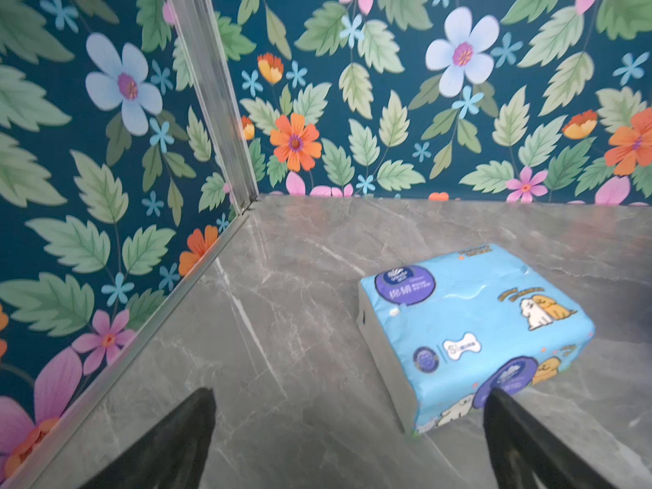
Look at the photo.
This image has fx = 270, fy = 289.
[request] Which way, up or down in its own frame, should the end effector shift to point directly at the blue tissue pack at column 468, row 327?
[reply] down
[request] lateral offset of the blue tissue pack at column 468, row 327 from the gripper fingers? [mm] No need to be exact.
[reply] right 77
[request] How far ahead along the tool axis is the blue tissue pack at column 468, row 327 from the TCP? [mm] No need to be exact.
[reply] 77
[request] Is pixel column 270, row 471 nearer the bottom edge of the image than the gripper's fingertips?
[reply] yes
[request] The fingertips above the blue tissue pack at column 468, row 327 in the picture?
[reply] no
